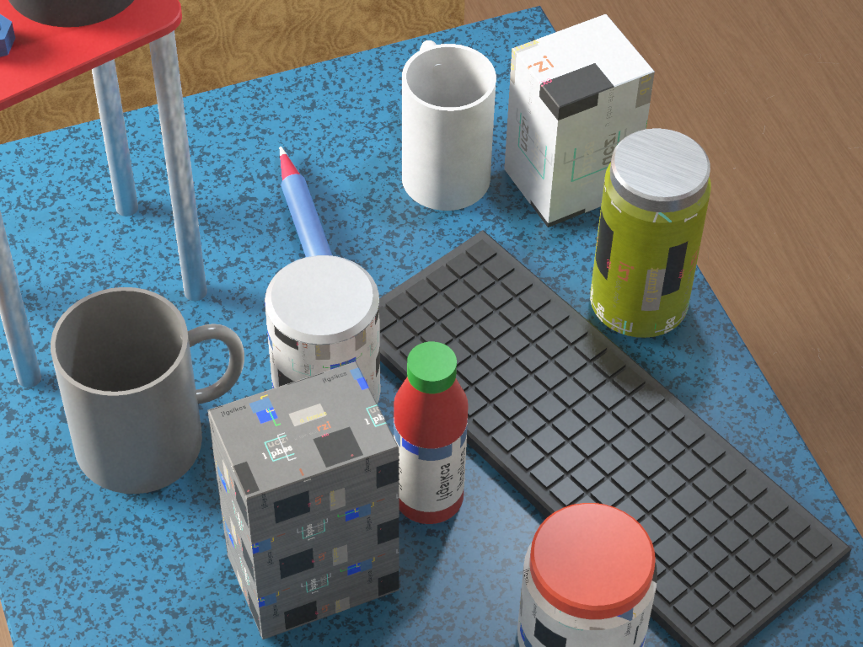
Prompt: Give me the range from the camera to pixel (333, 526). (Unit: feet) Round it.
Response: 4ft

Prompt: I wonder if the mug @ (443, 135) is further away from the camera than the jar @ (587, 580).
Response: yep

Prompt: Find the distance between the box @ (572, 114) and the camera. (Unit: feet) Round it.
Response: 4ft

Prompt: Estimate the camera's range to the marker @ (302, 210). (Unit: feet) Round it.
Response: 5ft

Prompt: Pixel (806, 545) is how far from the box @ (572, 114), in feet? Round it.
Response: 1ft

